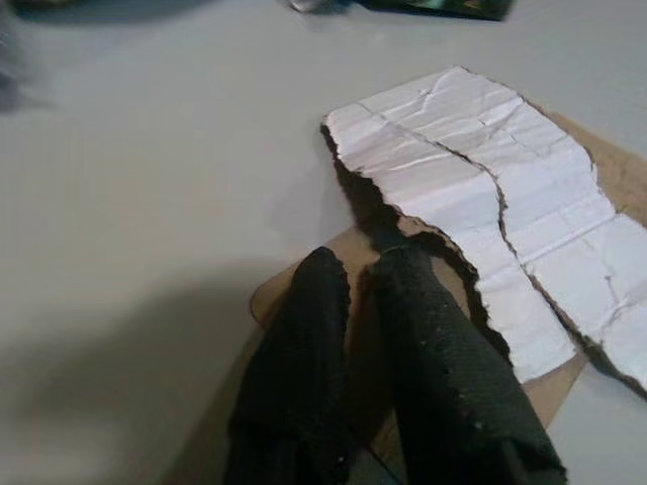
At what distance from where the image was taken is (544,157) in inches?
5.14

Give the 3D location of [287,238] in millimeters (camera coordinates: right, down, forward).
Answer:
(-10, -1, 108)

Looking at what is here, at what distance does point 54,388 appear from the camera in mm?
79

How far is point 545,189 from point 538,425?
90 mm

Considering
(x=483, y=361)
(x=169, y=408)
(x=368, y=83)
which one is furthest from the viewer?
(x=368, y=83)

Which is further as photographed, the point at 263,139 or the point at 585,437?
the point at 263,139

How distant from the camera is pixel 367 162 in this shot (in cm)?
12.5

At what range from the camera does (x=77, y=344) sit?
0.280 ft

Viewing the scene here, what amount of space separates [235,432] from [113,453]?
0.106 feet

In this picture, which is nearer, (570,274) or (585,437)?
(585,437)

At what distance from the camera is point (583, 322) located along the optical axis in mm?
104

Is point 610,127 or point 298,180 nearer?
point 298,180

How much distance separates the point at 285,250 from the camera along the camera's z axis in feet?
0.348

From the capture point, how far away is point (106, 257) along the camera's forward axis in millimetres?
97

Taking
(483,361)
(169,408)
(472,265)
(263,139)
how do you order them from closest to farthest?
(483,361) → (169,408) → (472,265) → (263,139)

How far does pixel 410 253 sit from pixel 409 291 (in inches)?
0.88

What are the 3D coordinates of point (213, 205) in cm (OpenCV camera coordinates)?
(-3.0, -1.0, 11.0)

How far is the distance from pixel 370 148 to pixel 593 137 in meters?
0.093

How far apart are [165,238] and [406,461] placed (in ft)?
0.242

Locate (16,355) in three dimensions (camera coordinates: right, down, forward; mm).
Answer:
(-62, 22, 82)

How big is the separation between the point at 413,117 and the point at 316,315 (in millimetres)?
99

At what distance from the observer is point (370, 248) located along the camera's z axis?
0.113 m

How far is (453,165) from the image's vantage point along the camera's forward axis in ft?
0.405
